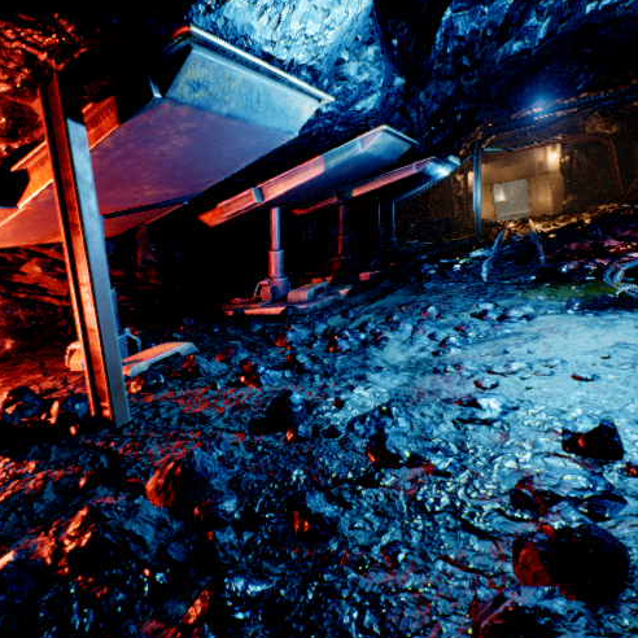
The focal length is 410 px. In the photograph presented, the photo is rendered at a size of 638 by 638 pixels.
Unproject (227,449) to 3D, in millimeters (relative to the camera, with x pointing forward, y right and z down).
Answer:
(2194, -485, 667)

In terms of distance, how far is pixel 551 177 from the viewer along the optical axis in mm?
22905

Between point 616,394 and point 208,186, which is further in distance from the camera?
point 208,186

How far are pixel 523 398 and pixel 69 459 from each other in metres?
2.49

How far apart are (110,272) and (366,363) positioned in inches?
194

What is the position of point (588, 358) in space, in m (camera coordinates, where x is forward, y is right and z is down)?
(2.91, 1.75, 0.24)

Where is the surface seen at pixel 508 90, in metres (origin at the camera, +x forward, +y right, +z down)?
(10.74, 4.91, -6.00)

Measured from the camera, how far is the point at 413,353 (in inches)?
146

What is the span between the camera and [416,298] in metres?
6.07

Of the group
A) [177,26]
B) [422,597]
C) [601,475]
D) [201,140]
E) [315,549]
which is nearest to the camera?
[422,597]

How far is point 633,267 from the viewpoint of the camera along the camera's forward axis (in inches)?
238

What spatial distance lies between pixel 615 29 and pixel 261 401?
35.9 feet

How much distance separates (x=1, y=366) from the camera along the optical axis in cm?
453

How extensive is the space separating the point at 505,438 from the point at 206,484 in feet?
4.58

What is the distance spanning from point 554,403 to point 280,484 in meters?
1.51

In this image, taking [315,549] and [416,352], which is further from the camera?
[416,352]

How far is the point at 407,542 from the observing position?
5.08ft

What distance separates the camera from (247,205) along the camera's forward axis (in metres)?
5.66

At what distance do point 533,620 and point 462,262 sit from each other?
875 cm

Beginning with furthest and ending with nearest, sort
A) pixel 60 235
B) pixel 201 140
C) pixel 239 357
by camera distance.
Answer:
pixel 60 235, pixel 239 357, pixel 201 140

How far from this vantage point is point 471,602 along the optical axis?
1281 mm

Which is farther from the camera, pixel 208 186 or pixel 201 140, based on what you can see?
pixel 208 186

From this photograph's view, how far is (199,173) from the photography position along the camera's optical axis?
3.49 m
